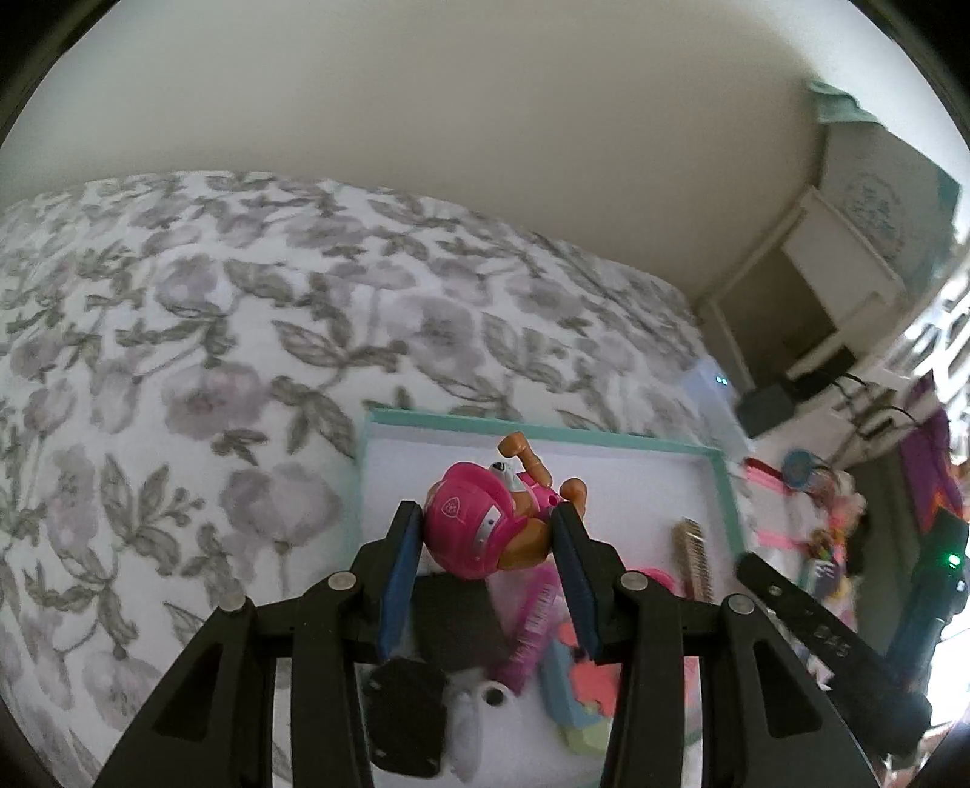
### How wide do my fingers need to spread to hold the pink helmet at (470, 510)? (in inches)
Roughly 1.0 inches.

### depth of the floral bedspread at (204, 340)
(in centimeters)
Roughly 19.3 centimeters.

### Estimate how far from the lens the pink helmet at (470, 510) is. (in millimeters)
Roughly 99 millimeters.

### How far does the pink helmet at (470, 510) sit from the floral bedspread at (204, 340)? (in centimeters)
Roughly 21.9 centimeters.

